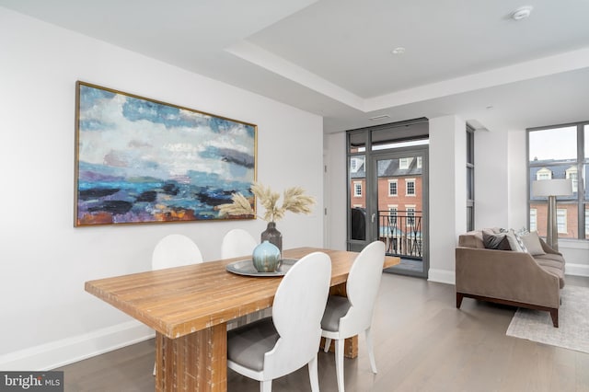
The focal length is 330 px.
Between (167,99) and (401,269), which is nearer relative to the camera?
(167,99)

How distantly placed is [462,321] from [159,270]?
9.50ft

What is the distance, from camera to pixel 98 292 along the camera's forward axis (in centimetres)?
163

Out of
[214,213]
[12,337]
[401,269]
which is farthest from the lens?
[401,269]

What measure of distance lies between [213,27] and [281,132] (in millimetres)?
1922

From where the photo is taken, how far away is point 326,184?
622cm

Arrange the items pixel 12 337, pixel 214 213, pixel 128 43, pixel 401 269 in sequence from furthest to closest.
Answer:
pixel 401 269 > pixel 214 213 > pixel 128 43 > pixel 12 337

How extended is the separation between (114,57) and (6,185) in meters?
1.27

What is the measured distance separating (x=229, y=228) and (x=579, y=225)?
18.6ft

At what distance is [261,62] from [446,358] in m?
2.97

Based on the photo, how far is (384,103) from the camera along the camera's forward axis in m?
4.57

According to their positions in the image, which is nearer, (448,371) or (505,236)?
(448,371)

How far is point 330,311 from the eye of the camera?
7.11 feet

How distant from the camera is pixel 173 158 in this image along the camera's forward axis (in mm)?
3086

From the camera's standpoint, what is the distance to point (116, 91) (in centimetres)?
272

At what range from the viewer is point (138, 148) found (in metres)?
2.85

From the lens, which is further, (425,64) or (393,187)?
(393,187)

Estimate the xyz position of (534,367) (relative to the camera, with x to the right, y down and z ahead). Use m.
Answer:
(1.70, 1.22, 2.37)

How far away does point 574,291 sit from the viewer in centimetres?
436

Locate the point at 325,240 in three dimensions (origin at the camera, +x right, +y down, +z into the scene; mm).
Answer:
(568, 823, 6145)

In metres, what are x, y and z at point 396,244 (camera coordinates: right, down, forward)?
(1.77, 0.84, 5.79)

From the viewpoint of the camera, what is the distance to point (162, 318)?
1232 millimetres

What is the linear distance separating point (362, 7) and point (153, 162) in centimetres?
213
